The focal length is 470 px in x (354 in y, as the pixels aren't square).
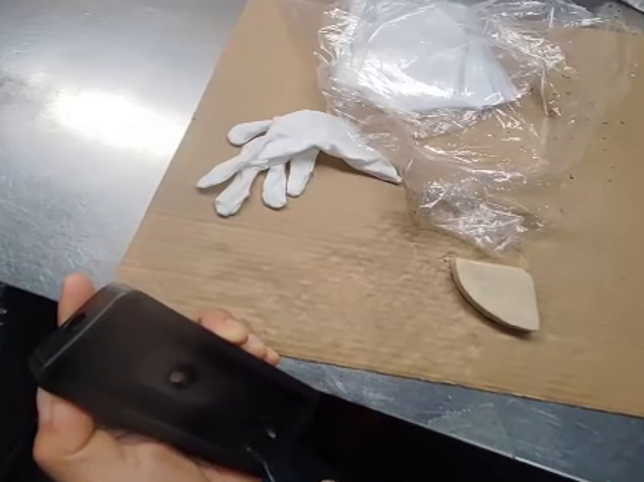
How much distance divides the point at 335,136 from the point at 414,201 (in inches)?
3.45

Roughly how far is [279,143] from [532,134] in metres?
0.22

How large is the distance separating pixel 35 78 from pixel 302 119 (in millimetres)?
247

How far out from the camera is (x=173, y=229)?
0.34 metres

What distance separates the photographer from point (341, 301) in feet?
1.12

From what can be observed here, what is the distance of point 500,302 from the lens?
1.109 ft

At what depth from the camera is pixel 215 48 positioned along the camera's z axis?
1.314 ft

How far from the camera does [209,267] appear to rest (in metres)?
0.34

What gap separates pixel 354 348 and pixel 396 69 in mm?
293

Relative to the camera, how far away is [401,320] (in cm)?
34.4

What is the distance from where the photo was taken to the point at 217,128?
36.8 cm

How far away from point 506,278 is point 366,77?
0.777 feet

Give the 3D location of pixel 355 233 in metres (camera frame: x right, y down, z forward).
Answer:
(0.025, -0.009, 0.357)

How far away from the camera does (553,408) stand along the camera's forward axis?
34.0 cm

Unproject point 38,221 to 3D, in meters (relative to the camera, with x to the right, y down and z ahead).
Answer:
(-0.208, -0.019, 0.339)

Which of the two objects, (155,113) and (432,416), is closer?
(432,416)

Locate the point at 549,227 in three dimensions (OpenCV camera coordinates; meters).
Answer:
(0.169, -0.015, 0.367)

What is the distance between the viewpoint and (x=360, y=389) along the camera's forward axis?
333 mm

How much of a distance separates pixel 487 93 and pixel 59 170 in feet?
1.20
